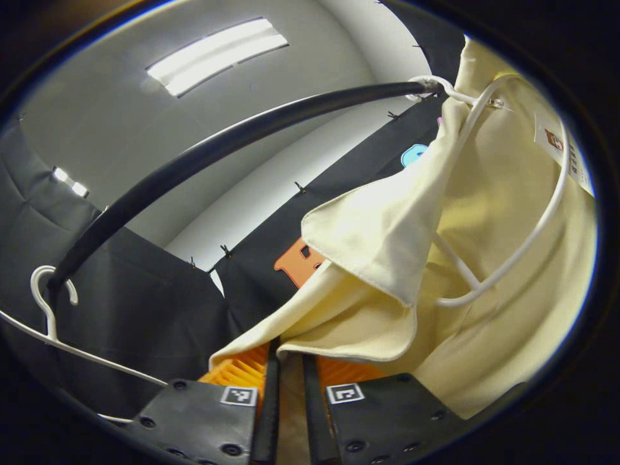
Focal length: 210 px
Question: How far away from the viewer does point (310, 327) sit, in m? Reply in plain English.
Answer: Point (310, 327) sits 0.118 m from the camera.

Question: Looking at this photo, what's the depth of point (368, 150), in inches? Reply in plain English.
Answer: Seen from the camera, point (368, 150) lies at a depth of 36.1 in.

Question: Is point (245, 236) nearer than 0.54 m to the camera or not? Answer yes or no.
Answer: no

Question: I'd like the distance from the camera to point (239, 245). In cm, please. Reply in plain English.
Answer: Measured from the camera, point (239, 245) is 110.4 cm away.

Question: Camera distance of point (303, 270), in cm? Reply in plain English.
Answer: Point (303, 270) appears at a camera distance of 83.2 cm.

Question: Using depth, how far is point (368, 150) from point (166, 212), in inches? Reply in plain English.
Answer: Point (368, 150) and point (166, 212) sit about 62.8 in from each other.

